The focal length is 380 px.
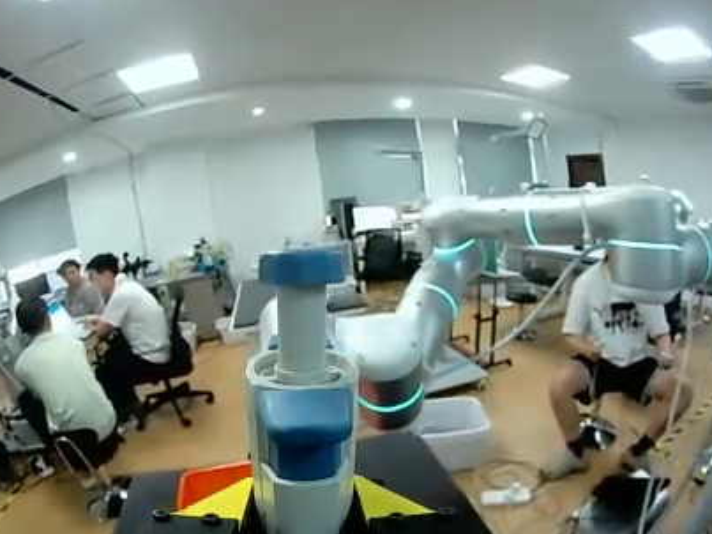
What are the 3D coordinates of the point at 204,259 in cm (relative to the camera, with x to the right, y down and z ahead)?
(-160.2, -12.2, 377.9)

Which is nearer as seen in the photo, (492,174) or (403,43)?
(403,43)

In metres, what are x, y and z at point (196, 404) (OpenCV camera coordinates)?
(-1.162, 0.987, 2.441)

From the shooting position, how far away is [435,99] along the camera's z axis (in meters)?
4.532

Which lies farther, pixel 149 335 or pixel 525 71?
pixel 525 71

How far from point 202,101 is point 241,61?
2.541 ft

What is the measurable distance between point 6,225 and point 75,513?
16.969ft

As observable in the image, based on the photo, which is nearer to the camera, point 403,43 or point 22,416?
point 22,416

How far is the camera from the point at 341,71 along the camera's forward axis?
3.510 metres

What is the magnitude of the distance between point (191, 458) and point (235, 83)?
3328 millimetres

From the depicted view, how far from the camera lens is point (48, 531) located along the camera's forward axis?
1.060 m

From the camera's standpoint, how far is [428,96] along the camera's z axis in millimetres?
4386

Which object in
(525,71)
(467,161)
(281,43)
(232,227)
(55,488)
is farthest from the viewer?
(467,161)

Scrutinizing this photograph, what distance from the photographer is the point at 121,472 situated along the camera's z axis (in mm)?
1626

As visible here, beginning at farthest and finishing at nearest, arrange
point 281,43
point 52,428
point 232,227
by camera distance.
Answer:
point 232,227 → point 281,43 → point 52,428

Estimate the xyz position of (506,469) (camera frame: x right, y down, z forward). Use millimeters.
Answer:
(795, 959, 1580)

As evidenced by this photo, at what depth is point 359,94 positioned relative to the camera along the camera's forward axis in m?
4.124

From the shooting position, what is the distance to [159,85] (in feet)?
8.613

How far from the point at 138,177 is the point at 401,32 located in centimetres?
396.0

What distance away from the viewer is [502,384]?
243.4 cm

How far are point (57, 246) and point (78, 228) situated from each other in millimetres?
456

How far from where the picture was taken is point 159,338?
2115 mm

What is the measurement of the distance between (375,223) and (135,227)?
3.395 m
